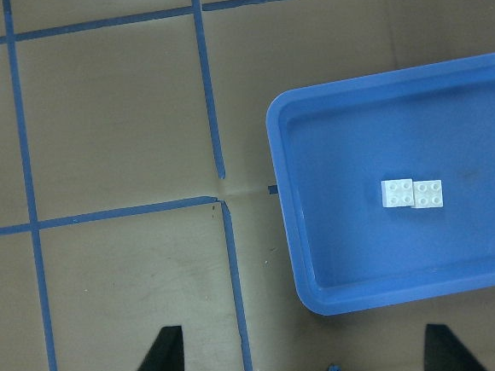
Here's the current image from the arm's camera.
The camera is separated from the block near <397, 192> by 46.9cm.
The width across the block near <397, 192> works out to 3.5cm.
